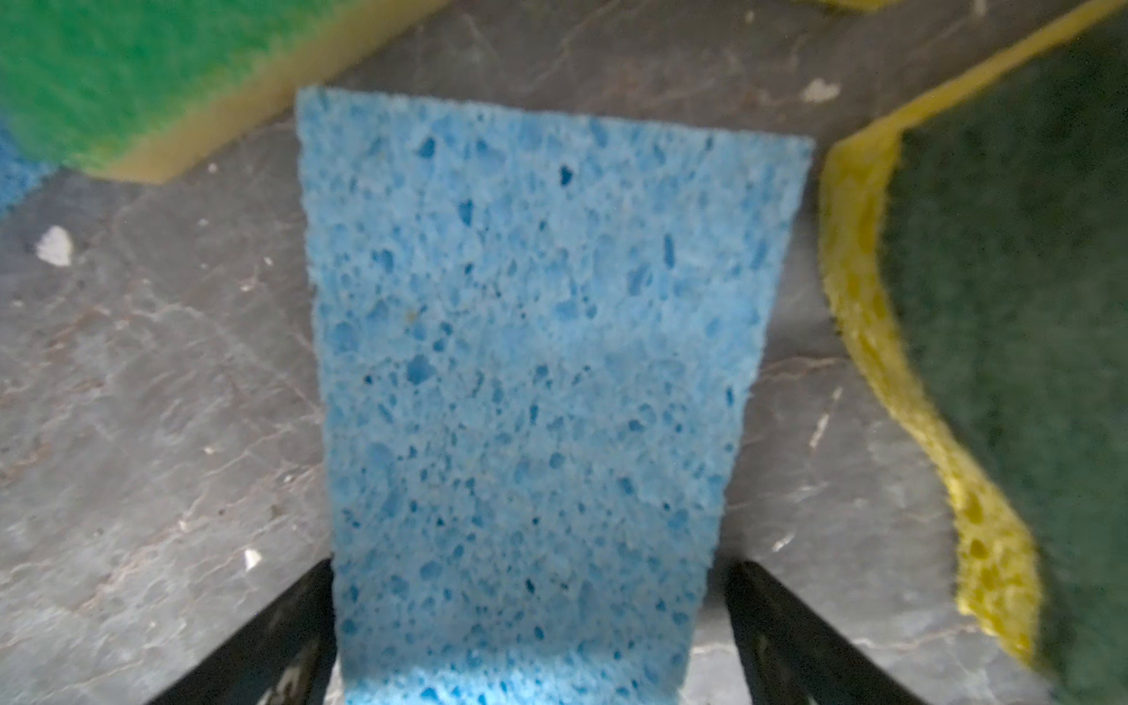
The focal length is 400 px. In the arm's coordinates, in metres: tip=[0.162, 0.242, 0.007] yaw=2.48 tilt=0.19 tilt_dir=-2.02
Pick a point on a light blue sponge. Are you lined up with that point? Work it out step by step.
Light blue sponge: pixel (546, 262)
Spot straight below the gripper: (535, 579)
Gap right in the picture ~ 0.002 m
Gap up in the picture ~ 0.070 m
Picture right, in the arm's axes = (cos(yaw), sin(yaw)) = (cos(2.48), sin(2.48)) = (-0.789, 0.614)
Picture up, in the arm's axes = (-sin(yaw), cos(yaw)) = (-0.614, -0.789)
Move = gap right * picture right + gap up * picture up = 0.002 * (-0.789, 0.614) + 0.070 * (-0.614, -0.789) = (-0.045, -0.054) m
Target = tip + move = (0.162, 0.242) + (-0.045, -0.054) = (0.117, 0.188) m
Distance to move = sqrt((-0.045)**2 + (-0.054)**2) = 0.070 m
Lined up (within 0.02 m)? 0.070 >= 0.02, so no
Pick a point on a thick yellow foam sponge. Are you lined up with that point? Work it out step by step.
Thick yellow foam sponge: pixel (996, 581)
Spot straight below the gripper: (535, 579)
Gap right in the picture ~ 0.099 m
Gap up in the picture ~ 0.008 m
Picture right, in the arm's axes = (cos(yaw), sin(yaw)) = (cos(2.48), sin(2.48)) = (-0.789, 0.614)
Picture up, in the arm's axes = (-sin(yaw), cos(yaw)) = (-0.614, -0.789)
Move = gap right * picture right + gap up * picture up = 0.099 * (-0.789, 0.614) + 0.008 * (-0.614, -0.789) = (-0.083, 0.054) m
Target = tip + move = (0.162, 0.242) + (-0.083, 0.054) = (0.079, 0.296) m
Distance to move = sqrt((-0.083)**2 + 0.054**2) = 0.099 m
Lined up (within 0.02 m)? 0.099 >= 0.02, so no
